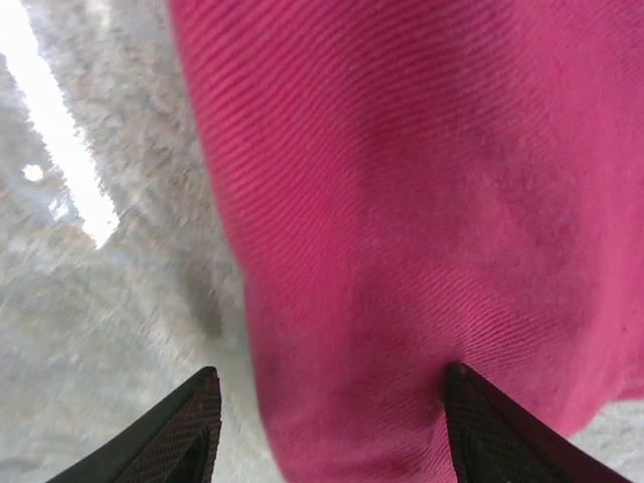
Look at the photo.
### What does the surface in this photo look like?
It is a smooth, shiny grey surface with pale speckles.

### Guess how far the pink cloth seen at (423, 201) is from the lens.
The distance from the camera to the pink cloth seen at (423, 201) is 0.086 m.

### Which of these is closer to the viewer: the point at (110, 49) or the point at (425, 262)?
Between the point at (110, 49) and the point at (425, 262), the one that comes first in depth is the point at (110, 49).

### How far does the camera sit from the point at (129, 383)?
The distance from the camera to the point at (129, 383) is 0.106 m.

### What's the distance from my viewpoint to the point at (406, 358)?
The point at (406, 358) appears at a camera distance of 0.106 m.

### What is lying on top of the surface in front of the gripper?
A dark pink cloth is lying on the speckled surface.

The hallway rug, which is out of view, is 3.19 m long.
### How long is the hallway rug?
3.19 m

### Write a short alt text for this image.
Gripper fingers over a dark pink cloth

